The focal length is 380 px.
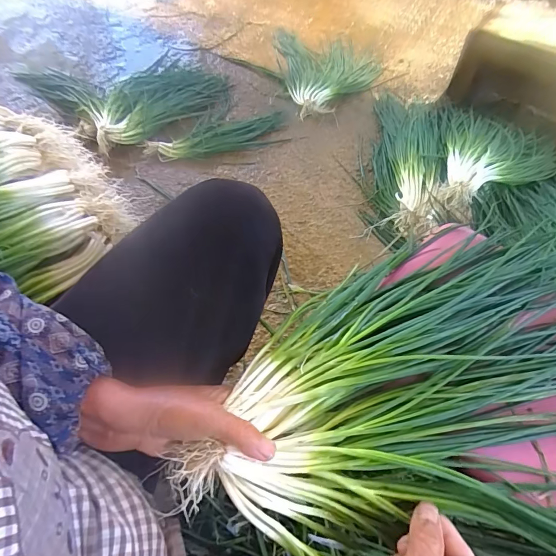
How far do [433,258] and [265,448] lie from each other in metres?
0.26

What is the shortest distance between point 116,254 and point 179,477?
195 mm

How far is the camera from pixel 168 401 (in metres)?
0.30

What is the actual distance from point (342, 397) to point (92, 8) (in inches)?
59.20

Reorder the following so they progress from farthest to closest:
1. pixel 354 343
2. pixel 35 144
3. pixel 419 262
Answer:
pixel 35 144 → pixel 419 262 → pixel 354 343

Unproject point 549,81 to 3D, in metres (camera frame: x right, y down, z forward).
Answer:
(0.617, -0.446, 0.868)

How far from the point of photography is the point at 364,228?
2.684 feet

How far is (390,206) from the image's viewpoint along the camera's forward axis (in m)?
0.81

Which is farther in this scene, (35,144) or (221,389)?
(35,144)

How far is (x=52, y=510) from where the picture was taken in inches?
8.65

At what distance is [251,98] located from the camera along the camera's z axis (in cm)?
104.5

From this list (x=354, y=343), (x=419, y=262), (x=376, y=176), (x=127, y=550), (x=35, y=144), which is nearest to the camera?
(x=127, y=550)

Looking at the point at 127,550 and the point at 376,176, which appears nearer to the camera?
the point at 127,550

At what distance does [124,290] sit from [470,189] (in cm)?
65.9

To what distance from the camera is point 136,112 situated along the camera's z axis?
95.4 centimetres

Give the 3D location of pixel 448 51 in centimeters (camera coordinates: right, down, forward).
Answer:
(49.6, -65.9, 110.7)

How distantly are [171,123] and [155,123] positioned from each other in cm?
4.0

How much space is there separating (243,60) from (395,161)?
0.58 meters

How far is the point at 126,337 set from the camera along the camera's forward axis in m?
0.36

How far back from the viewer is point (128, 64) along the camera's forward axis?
112.2 cm

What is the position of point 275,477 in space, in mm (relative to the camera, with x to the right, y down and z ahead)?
(-2, 158, 302)

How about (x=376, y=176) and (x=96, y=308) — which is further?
(x=376, y=176)

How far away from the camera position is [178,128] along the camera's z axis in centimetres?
95.6
